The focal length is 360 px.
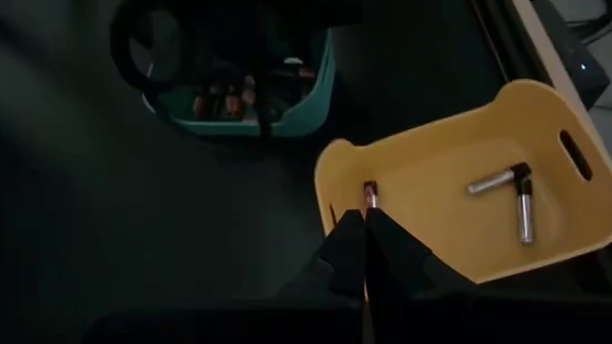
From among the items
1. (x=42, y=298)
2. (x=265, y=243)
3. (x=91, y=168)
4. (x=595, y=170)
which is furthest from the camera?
(x=91, y=168)

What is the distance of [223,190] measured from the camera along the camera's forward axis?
0.32 m

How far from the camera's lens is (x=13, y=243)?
366mm

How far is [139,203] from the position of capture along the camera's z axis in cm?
34.0

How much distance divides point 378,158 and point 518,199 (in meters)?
0.10

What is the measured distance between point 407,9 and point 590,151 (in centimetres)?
21.5

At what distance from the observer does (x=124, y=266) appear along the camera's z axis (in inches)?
12.51

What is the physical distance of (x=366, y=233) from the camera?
0.09 m

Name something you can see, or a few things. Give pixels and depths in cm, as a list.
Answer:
- yellow bin [483, 173]: 25.3 cm

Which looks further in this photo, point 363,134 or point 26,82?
point 26,82

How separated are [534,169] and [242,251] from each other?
0.22m

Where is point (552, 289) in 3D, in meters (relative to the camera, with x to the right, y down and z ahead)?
(0.155, 0.074, 0.217)

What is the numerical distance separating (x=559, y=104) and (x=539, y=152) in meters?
0.04

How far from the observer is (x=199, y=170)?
334 millimetres

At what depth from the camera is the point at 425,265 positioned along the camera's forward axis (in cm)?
6.9

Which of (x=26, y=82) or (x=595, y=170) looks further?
(x=26, y=82)

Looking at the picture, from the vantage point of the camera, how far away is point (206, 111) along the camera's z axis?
1.016ft

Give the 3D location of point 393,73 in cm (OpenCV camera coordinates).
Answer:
(7.7, -8.7, 31.2)
